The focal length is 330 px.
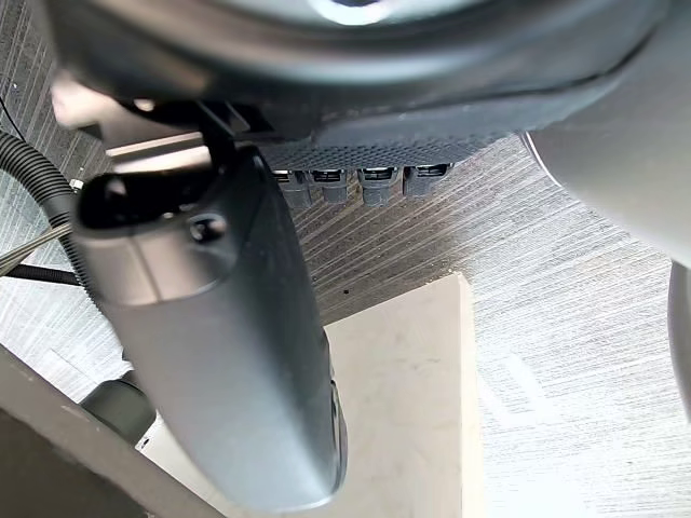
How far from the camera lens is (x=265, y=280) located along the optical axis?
57 mm

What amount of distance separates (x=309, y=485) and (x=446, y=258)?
2.165 ft

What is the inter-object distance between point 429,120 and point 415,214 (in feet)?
2.02

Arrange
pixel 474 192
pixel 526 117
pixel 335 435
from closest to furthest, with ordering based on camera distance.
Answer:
pixel 526 117 → pixel 335 435 → pixel 474 192

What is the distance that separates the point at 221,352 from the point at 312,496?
5.2 cm

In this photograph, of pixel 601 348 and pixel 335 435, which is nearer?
pixel 335 435

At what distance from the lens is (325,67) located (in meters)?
0.05

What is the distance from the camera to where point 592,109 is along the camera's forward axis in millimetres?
126

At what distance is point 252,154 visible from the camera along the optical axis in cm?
6.0

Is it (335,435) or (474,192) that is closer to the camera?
(335,435)

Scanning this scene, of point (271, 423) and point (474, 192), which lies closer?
point (271, 423)

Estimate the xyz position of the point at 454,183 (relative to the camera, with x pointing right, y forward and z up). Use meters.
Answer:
(0.193, 0.609, 0.152)

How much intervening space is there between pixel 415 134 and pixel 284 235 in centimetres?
3.5

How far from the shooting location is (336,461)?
0.09 m

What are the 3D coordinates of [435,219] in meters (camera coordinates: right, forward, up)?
(0.171, 0.657, 0.092)

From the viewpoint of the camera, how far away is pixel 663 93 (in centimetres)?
10.6

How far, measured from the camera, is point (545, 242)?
627mm

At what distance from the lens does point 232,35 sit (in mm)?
41

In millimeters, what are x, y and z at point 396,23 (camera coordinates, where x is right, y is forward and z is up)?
(6, 42, 31)

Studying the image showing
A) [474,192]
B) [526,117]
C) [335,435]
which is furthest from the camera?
[474,192]

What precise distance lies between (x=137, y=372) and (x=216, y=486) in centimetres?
3.8

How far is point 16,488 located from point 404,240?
631 mm

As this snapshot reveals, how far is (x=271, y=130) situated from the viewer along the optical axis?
0.07 metres
